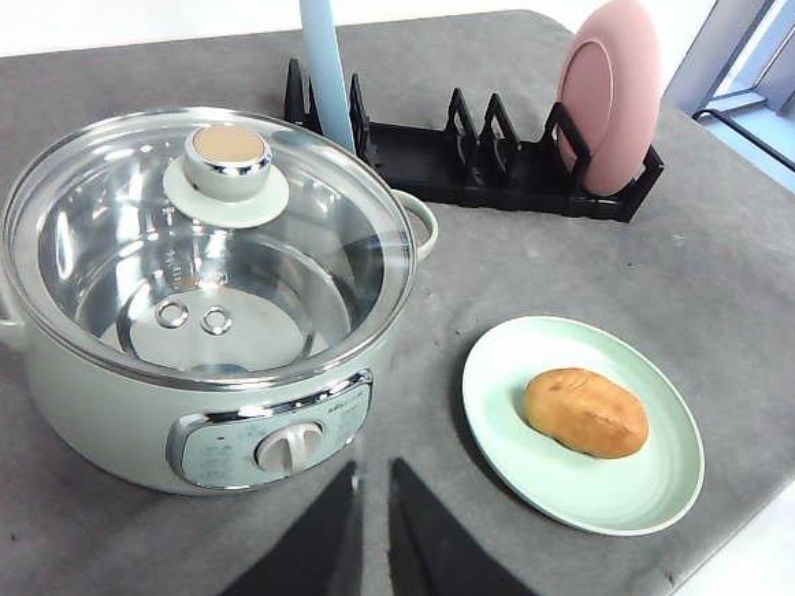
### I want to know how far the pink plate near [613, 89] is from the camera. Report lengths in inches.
24.1 inches.

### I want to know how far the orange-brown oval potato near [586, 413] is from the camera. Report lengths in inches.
18.7 inches.

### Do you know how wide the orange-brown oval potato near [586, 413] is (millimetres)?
65 millimetres.

